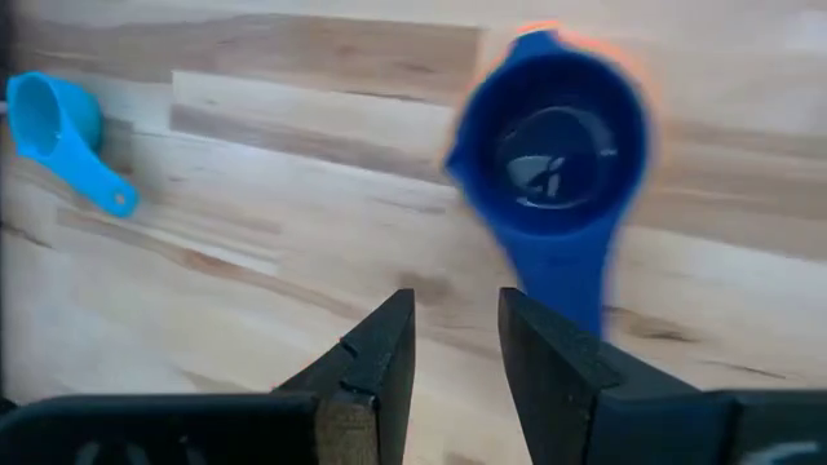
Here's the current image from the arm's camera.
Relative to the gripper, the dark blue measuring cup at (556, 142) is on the right.
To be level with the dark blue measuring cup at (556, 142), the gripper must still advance 11.4 cm.
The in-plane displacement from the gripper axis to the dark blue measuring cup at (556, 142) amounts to 5.6 cm to the right and 2.5 cm up.
